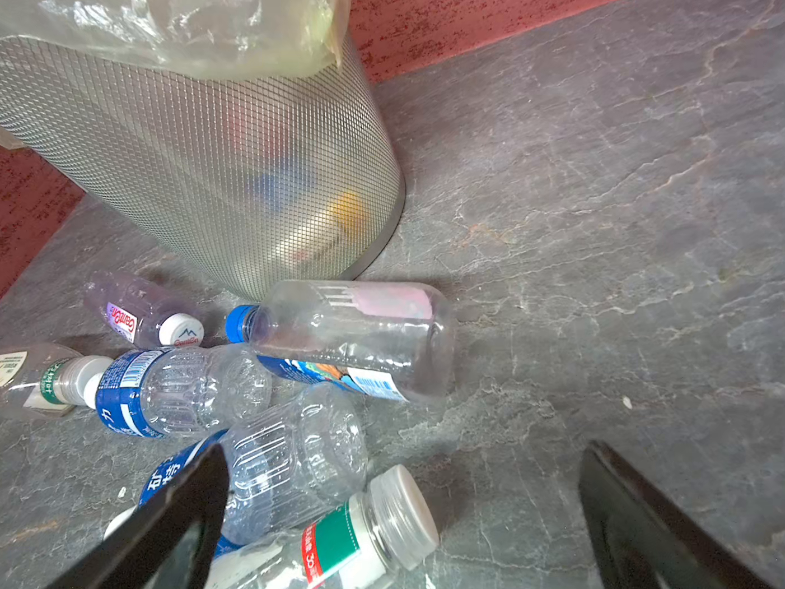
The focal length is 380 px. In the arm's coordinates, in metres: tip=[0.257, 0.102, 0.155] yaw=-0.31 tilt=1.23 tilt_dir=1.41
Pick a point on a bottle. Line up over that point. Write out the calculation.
Bottle: pixel (366, 337)
Spot straight below the gripper: (505, 540)
Gap right in the image ~ -0.053 m
Gap up in the image ~ 0.091 m
Image right, in the arm's axes = (cos(yaw), sin(yaw)) = (cos(-0.31), sin(-0.31)) = (0.952, -0.305)
Image up, in the arm's axes = (-sin(yaw), cos(yaw)) = (0.305, 0.952)
Move = gap right * image right + gap up * image up = -0.053 * (0.952, -0.305) + 0.091 * (0.305, 0.952) = (-0.023, 0.103) m
New position = tip + move = (0.257, 0.102) + (-0.023, 0.103) = (0.234, 0.205) m
Length of the move = sqrt((-0.023)**2 + 0.103**2) = 0.106 m
Lined up to begin with (within 0.02 m)? 0.106 >= 0.02, so no
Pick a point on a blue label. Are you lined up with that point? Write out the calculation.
Blue label: pixel (120, 411)
Spot straight below the gripper: (505, 540)
Gap right in the image ~ -0.252 m
Gap up in the image ~ 0.079 m
Image right, in the arm's axes = (cos(yaw), sin(yaw)) = (cos(-0.31), sin(-0.31)) = (0.952, -0.305)
Image up, in the arm's axes = (-sin(yaw), cos(yaw)) = (0.305, 0.952)
Move = gap right * image right + gap up * image up = -0.252 * (0.952, -0.305) + 0.079 * (0.305, 0.952) = (-0.216, 0.152) m
New position = tip + move = (0.257, 0.102) + (-0.216, 0.152) = (0.041, 0.254) m
Length of the move = sqrt((-0.216)**2 + 0.152**2) = 0.264 m
Lined up (within 0.02 m)? 0.264 >= 0.02, so no
